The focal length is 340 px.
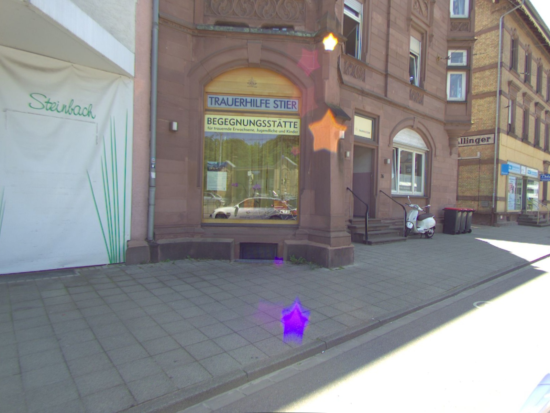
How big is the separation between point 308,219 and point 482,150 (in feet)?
57.0

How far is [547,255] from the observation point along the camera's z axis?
31.5 feet

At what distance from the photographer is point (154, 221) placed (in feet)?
21.5

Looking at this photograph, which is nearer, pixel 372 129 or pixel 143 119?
pixel 143 119

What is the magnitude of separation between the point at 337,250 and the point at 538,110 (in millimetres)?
25541

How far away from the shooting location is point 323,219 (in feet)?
22.9

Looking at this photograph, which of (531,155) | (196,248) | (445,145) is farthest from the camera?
(531,155)

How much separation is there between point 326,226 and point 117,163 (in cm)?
410

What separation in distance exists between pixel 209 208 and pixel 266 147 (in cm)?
186

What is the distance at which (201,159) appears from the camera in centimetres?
720

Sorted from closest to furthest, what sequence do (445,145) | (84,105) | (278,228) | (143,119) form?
(84,105) → (143,119) → (278,228) → (445,145)

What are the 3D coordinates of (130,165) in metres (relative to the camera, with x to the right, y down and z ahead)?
(-2.64, -0.72, 6.31)

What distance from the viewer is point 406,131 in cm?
1263

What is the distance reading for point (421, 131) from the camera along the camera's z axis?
1316 centimetres

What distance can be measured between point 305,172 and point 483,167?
1714 cm

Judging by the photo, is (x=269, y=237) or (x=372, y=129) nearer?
(x=269, y=237)

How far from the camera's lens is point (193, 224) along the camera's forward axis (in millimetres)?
7088

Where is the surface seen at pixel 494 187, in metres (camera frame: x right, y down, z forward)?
(12.67, -1.05, 19.32)

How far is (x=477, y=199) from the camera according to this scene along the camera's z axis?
2005cm

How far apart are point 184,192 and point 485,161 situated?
753 inches

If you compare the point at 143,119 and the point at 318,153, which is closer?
the point at 143,119

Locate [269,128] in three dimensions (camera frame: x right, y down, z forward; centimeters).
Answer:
(-13, -163, 740)

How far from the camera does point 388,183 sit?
11645mm
